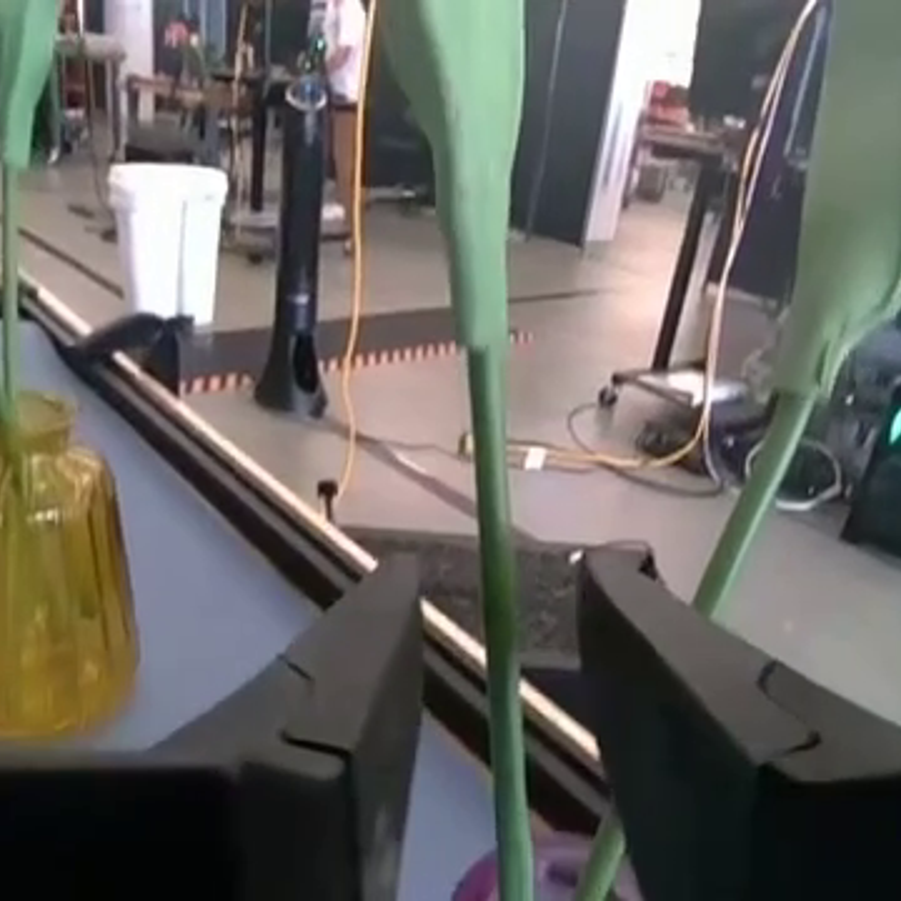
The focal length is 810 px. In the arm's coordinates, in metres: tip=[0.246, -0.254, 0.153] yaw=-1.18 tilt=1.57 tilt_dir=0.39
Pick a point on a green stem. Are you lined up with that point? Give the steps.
Green stem: at (491, 451)
Going straight down, the gripper lands at: (504, 593)
Gap right in the image ≈ -0.005 m
Gap up in the image ≈ 0.004 m
Image right, in the arm's axes = (cos(yaw), sin(yaw)) = (cos(-1.18), sin(-1.18)) = (0.381, -0.925)
Image up, in the arm's axes = (-sin(yaw), cos(yaw)) = (0.925, 0.381)
Move = gap right × image right + gap up × image up = -0.005 × (0.381, -0.925) + 0.004 × (0.925, 0.381) = (0.002, 0.006) m
Target = tip + move = (0.246, -0.254) + (0.002, 0.006) = (0.248, -0.248) m
Distance to move = √(0.002² + 0.006²) = 0.006 m
Lined up (within 0.02 m)? 0.006 < 0.02, so yes
